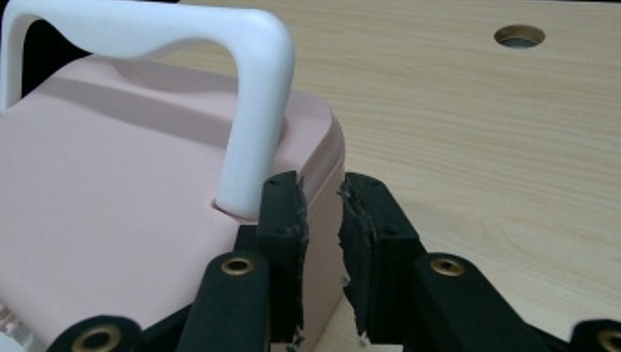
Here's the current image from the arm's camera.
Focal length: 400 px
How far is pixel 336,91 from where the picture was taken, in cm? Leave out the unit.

43.7

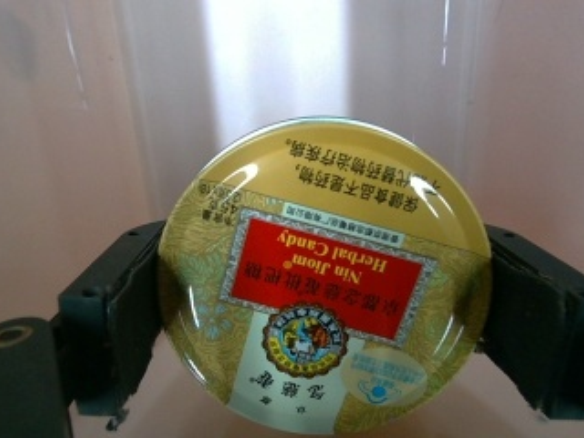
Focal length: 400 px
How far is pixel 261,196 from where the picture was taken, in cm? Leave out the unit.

6.8

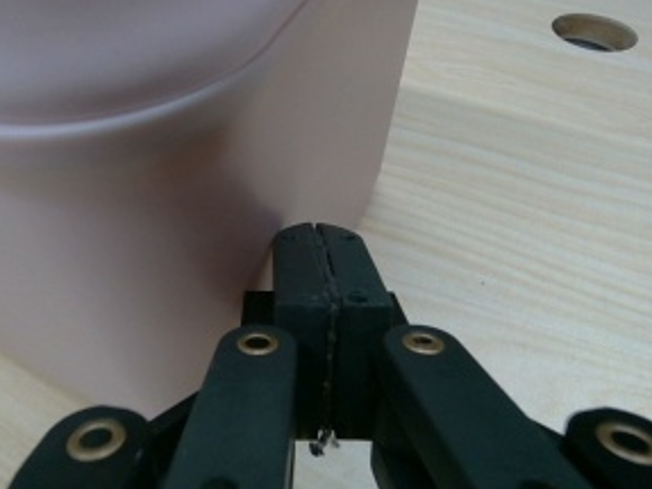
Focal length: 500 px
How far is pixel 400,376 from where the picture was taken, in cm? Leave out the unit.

6.7

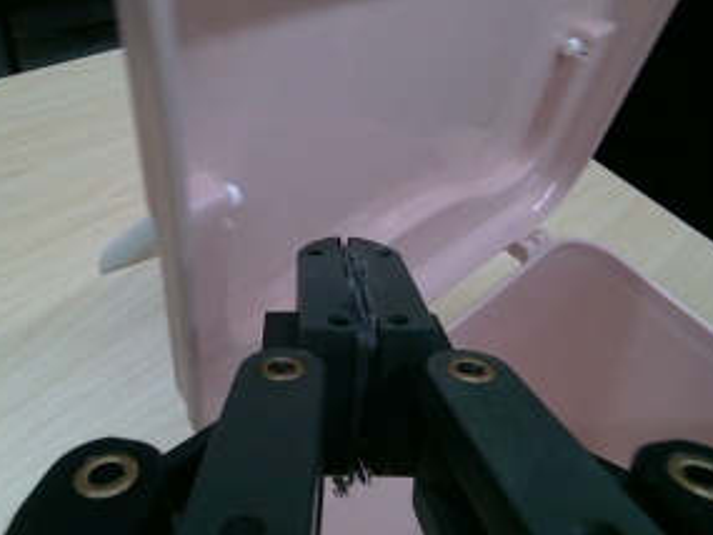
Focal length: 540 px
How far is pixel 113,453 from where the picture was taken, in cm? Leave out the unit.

5.8

